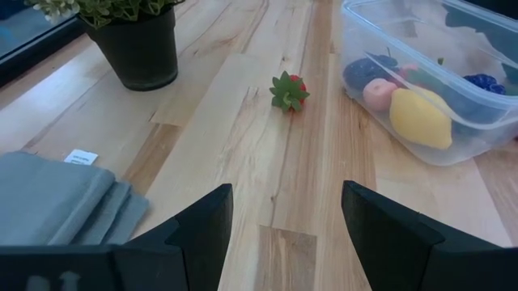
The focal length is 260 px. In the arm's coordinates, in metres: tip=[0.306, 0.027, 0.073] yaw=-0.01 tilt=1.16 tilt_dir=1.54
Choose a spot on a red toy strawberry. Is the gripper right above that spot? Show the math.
Red toy strawberry: at (288, 91)
Where the gripper would land: (273, 270)
Offset right in the image ≈ 0.017 m
Offset up in the image ≈ 0.155 m
Image right, in the arm's axes = (cos(yaw), sin(yaw)) = (cos(-0.01), sin(-0.01)) = (1.000, -0.010)
Image up, in the arm's axes = (-sin(yaw), cos(yaw)) = (0.010, 1.000)
Move = offset right · image right + offset up · image up = 0.017 · (1.000, -0.010) + 0.155 · (0.010, 1.000) = (0.019, 0.155) m
Target = tip + move = (0.306, 0.027) + (0.019, 0.155) = (0.325, 0.182) m
Distance to move = √(0.019² + 0.155²) = 0.156 m
Lined up (within 0.02 m)? 0.156 ≥ 0.02, so no
